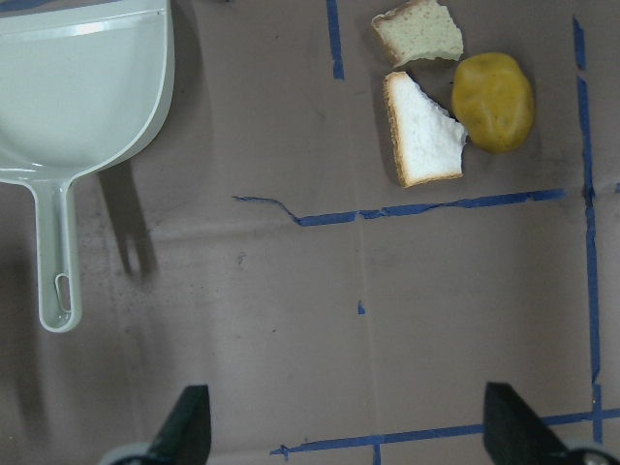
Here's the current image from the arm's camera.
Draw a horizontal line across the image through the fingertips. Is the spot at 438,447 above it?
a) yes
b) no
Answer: b
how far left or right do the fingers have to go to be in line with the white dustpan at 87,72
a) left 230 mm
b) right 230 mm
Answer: a
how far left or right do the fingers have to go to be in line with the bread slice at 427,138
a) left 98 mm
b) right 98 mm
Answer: b
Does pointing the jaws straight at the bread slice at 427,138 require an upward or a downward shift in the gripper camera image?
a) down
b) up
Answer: b
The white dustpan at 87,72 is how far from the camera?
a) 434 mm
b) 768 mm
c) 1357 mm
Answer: a
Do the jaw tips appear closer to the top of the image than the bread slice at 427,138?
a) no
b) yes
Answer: a
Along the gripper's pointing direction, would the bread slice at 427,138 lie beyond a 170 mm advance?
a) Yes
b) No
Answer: a
